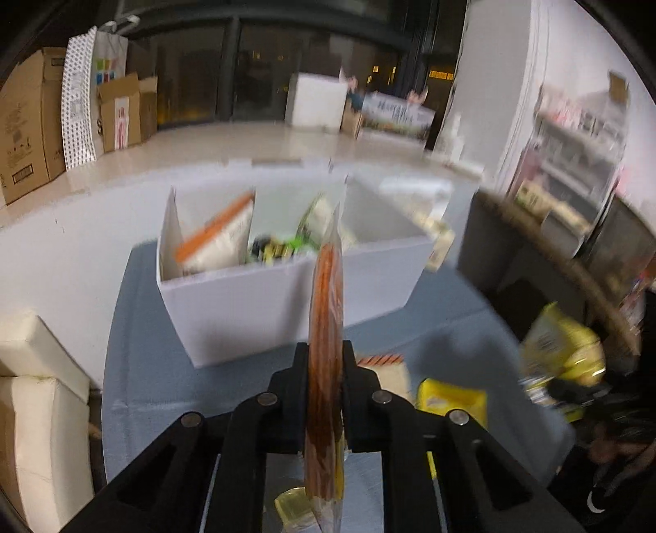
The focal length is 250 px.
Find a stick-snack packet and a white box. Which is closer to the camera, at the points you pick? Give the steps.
Stick-snack packet: at (326, 328), depth ≈ 11.0 cm
White box: at (246, 304), depth ≈ 20.2 cm
Depths: 11.0 < 20.2
Closer to the camera: stick-snack packet
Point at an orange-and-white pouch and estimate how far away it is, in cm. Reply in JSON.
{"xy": [217, 242], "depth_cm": 17.3}
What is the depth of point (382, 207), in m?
0.345
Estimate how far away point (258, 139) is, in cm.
50.1
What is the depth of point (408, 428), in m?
0.061
